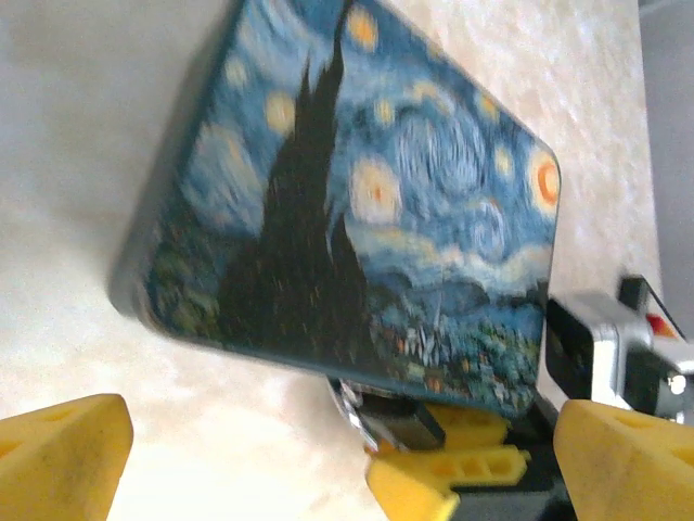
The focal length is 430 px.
Q: Would you say the spot at 399,354 lies more than 100 millimetres from where the camera is? (Y/N)
A: Y
Q: How far is the spot at 570,109 from me, looking through this camera, in mm? A rough figure will do. Just the number.
A: 386
Q: Tell me the distance between the spot at 24,447 and the spot at 573,215. Use mm. A rough figure will do. Just the number.
A: 408
Q: how far away is the spot at 564,162 from the camera in this shot
Use mm. A rough figure will do. Just the number.
A: 374
Q: Does the camera see the spot at 24,447 from a shorter distance than the spot at 573,215? (Y/N)
A: Y
